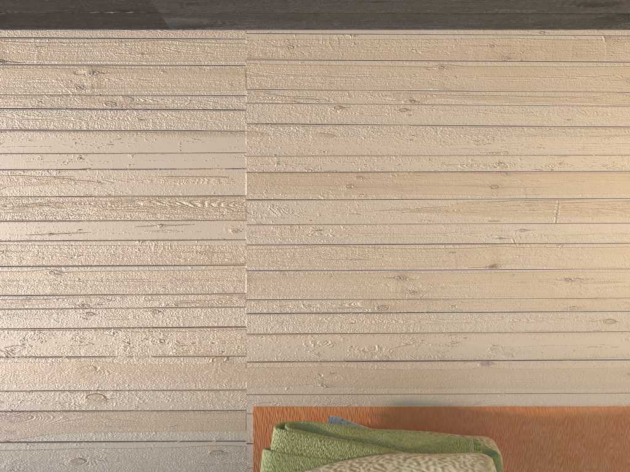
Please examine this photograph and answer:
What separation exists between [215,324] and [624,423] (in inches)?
27.6

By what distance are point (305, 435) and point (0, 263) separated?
0.58 m

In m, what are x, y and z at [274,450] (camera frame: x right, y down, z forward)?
(-0.06, 0.32, 0.80)

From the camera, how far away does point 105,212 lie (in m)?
0.91

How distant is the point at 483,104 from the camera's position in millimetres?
911

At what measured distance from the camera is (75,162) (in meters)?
0.91

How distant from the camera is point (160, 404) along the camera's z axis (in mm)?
910

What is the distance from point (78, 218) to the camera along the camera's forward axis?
91 cm

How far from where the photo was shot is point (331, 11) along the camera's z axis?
834mm

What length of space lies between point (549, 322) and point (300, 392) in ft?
1.42

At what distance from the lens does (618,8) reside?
825 mm

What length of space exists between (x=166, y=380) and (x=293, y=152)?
1.43 feet

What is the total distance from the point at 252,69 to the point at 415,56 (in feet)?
0.90

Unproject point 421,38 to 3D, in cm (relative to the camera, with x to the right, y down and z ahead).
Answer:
(18, -33, 91)

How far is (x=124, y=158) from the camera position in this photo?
2.99 ft

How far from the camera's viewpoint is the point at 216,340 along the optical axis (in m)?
0.91

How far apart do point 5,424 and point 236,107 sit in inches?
25.9

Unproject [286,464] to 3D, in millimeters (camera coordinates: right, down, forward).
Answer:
(-42, 333, 793)
